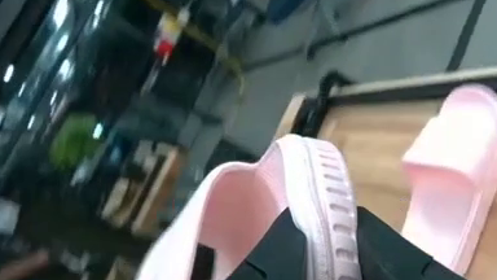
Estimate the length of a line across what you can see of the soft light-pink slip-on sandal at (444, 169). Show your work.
Actual size: about 9.8 cm
Endpoints: (405, 155), (496, 189)
Size in pixels = sqrt((496 - 405)^2 + (189 - 155)^2) = 97 px
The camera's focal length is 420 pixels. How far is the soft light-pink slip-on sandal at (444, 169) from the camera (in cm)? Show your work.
Depth = focal length * actual size / size in pixels = 420 * 9.8 / 97 = 42.4 cm
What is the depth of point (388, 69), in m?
2.392
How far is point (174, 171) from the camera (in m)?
1.729
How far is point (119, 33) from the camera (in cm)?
453.5
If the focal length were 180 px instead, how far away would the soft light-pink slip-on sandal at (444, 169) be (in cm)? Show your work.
Depth = focal length * actual size / size in pixels = 180 * 9.8 / 97 = 18.2 cm
